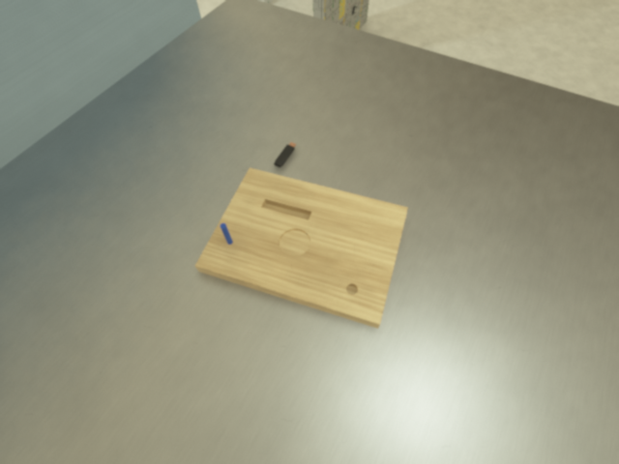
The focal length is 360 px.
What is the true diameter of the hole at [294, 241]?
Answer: 3.3 cm.
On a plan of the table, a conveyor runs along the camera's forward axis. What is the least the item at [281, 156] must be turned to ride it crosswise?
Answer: 63°.
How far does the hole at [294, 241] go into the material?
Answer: 0.3 cm.
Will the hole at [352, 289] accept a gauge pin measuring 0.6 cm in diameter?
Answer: Yes.
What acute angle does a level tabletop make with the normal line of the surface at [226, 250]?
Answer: 90°.
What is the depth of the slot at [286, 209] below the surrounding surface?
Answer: 0.9 cm.
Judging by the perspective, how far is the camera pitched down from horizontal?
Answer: 59°.
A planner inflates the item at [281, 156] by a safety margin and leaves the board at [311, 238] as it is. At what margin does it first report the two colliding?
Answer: 2.1 cm.
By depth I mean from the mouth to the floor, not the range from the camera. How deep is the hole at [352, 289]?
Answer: 0.6 cm.
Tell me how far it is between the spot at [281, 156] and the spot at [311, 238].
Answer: 12.9 cm.
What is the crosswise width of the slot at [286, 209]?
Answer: 1.2 cm.
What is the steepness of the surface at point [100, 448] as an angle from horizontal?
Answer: 0°.
